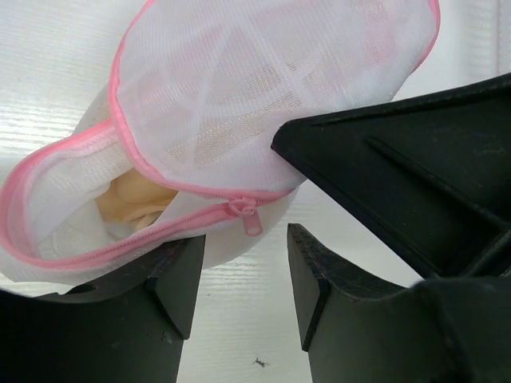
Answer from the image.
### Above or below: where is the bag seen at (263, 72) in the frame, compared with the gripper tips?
above

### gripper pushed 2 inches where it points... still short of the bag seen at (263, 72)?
nope

